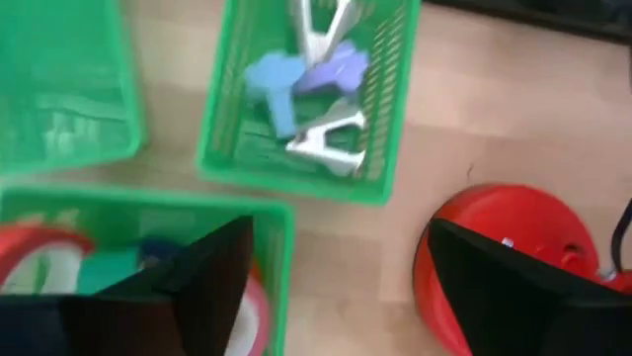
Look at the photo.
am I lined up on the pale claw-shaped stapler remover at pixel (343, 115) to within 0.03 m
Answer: Yep
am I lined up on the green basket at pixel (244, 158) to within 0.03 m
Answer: Nope
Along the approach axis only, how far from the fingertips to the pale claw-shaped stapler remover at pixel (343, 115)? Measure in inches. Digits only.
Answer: 5.3
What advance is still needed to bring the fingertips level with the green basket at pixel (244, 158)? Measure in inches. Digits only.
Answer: 5.0
